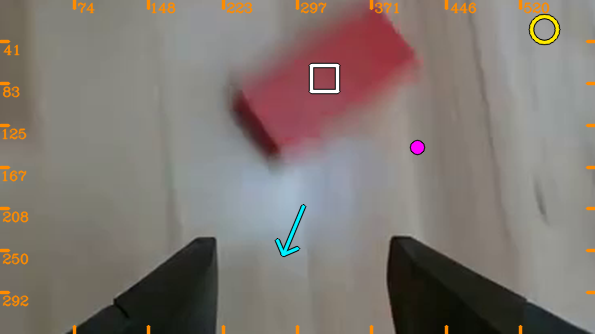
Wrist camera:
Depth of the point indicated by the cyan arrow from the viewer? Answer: roughly 18.4 cm
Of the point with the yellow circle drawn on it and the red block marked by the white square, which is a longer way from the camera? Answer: the point with the yellow circle drawn on it
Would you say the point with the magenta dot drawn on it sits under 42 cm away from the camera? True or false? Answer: true
